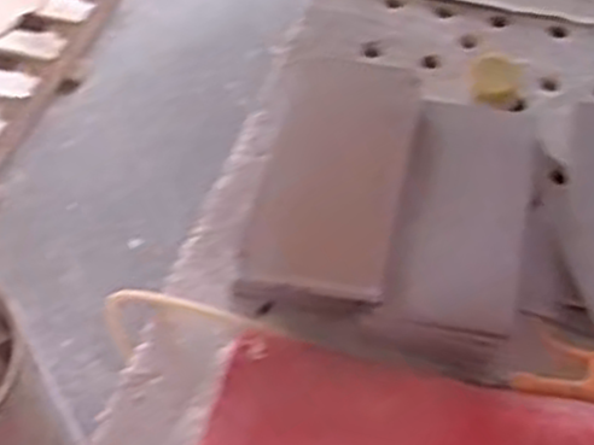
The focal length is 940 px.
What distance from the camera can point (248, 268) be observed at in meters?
0.86

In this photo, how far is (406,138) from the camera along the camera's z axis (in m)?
0.93

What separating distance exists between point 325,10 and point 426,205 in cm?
40.1

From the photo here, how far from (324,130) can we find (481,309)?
0.817ft

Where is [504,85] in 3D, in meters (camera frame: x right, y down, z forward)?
(0.231, -0.154, 1.047)

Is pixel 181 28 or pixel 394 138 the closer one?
pixel 394 138

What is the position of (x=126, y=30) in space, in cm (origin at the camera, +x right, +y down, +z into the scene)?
(-40.0, -45.3, 234.8)

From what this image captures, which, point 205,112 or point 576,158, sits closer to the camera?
point 576,158

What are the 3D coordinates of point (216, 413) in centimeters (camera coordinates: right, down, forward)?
(-6.4, 15.3, 75.9)

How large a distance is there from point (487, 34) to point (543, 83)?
97 millimetres

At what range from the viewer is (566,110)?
3.356ft

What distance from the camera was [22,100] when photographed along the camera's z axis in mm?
1963

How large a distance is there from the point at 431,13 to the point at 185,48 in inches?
51.20

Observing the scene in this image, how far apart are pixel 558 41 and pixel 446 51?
5.45 inches

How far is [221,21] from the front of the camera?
244.2 centimetres

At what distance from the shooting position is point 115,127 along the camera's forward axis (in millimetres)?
2087

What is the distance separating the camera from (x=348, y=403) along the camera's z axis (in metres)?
0.75

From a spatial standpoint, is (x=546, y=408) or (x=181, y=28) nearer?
(x=546, y=408)

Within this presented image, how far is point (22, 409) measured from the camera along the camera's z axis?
1353mm

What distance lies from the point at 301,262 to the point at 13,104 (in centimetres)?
129.9

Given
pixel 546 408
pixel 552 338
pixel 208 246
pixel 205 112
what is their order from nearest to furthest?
pixel 546 408
pixel 552 338
pixel 208 246
pixel 205 112

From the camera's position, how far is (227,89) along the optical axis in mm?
2109

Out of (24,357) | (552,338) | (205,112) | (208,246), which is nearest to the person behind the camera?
(552,338)
